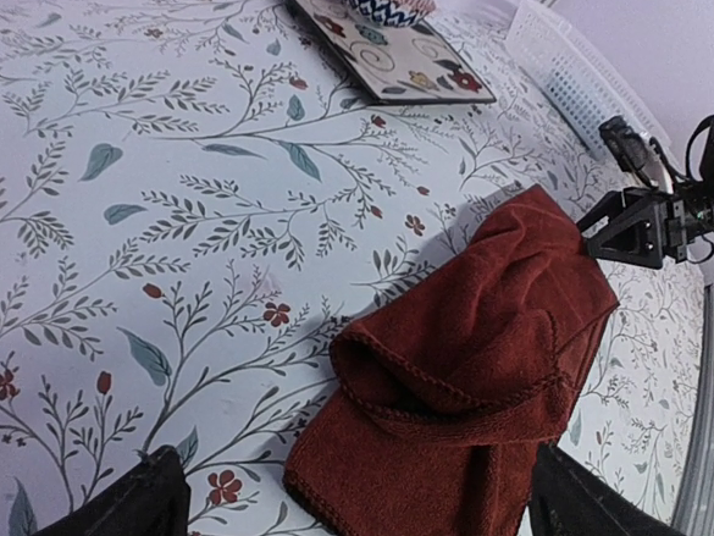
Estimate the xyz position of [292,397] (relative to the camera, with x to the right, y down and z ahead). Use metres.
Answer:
(-0.031, 0.062, 0.191)

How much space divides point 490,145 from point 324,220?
0.245 metres

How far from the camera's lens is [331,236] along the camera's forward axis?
25.1cm

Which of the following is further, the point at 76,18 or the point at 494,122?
the point at 494,122

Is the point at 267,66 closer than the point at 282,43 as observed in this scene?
Yes

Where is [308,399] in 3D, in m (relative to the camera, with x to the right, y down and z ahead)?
(-0.024, 0.064, 0.194)

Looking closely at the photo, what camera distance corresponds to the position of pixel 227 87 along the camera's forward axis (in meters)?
0.273

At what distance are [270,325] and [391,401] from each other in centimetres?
7.1

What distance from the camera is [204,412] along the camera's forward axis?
16.9 centimetres

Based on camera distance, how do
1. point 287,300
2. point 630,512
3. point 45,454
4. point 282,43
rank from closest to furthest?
point 630,512, point 45,454, point 287,300, point 282,43

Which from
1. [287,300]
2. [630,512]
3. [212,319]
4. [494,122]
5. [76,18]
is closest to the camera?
[630,512]

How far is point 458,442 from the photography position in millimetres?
175

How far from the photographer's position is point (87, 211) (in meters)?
0.183

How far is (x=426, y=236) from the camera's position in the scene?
291mm

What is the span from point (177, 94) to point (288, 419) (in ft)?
0.716

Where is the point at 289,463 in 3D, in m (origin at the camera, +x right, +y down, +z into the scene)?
(-0.028, 0.082, 0.161)

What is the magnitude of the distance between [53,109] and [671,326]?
0.691 metres

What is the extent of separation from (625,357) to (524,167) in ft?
0.755

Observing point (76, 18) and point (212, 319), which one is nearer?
point (212, 319)

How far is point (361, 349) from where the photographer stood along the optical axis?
0.664ft

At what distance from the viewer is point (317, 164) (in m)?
0.276

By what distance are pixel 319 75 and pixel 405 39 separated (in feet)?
0.557

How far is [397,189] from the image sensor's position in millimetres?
301
